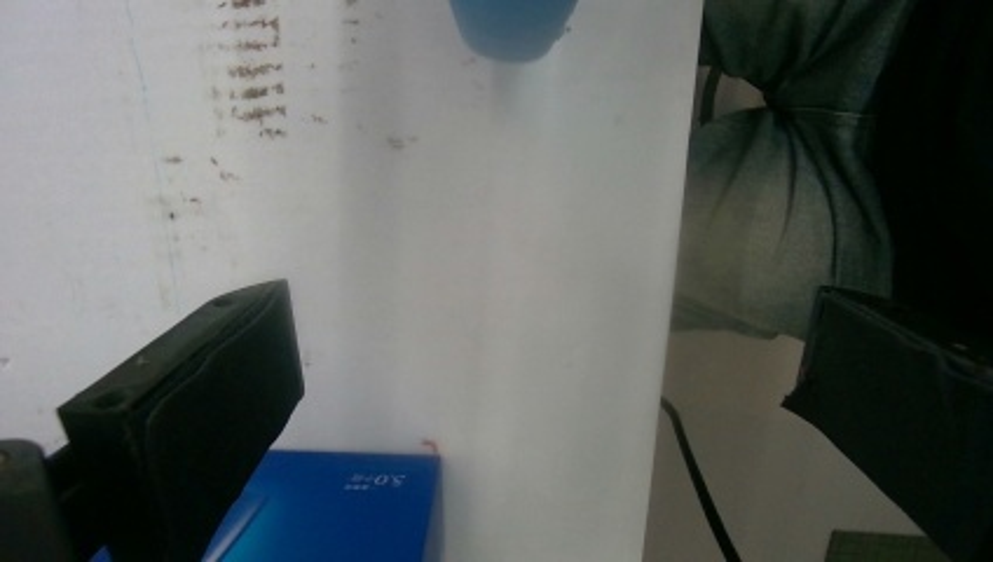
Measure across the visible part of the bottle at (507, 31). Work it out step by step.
Real span ≈ 5.4 cm
Edges: (460, 31), (563, 31)
Span in pixels = 563 - 460 = 103 px
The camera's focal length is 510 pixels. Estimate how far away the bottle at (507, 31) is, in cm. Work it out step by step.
Depth = focal length · real span / span in pixels = 510 · 5.4 / 103 = 26.7 cm
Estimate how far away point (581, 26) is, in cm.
26.7
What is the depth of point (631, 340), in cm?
30.9
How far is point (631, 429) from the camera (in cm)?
32.4
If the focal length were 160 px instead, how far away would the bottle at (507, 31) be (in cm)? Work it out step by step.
Depth = focal length · real span / span in pixels = 160 · 5.4 / 103 = 8.4 cm
